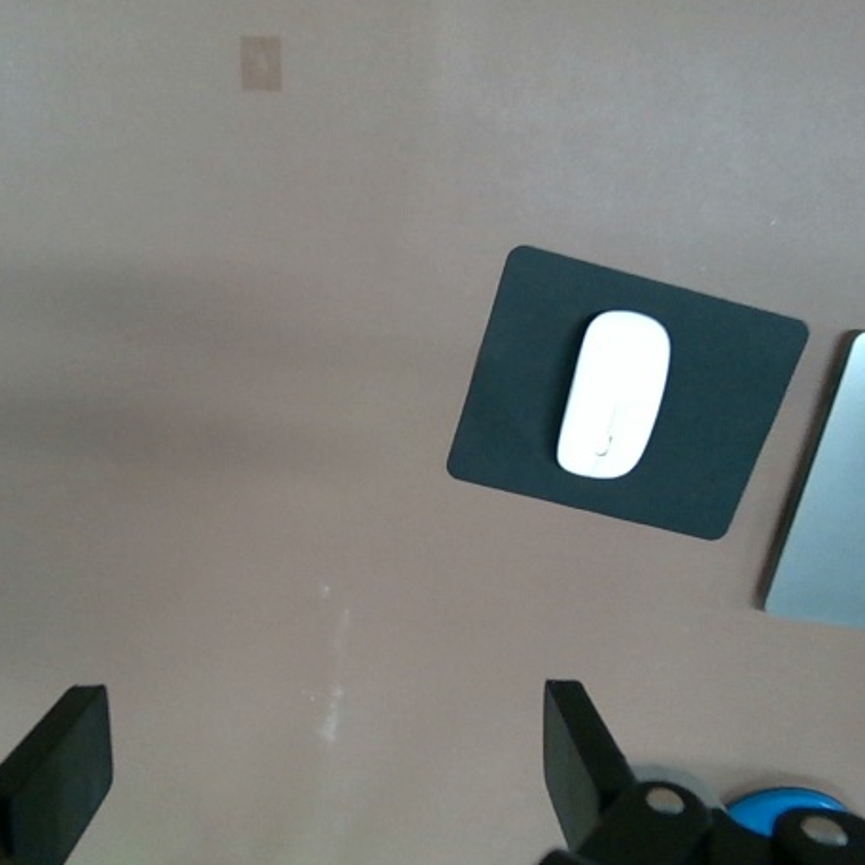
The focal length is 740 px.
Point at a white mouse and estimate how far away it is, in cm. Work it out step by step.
Location: (621, 371)
Edges: (596, 477), (635, 313)
Apparent size = √((635 − 596)² + (477 − 313)²) = 169 px
Real size ≈ 11.0 cm
Depth = focal length × real size ÷ apparent size = 740 × 11.0 ÷ 169 = 48.2 cm
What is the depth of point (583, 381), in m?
0.468
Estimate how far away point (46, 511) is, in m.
0.514
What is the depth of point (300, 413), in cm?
49.5
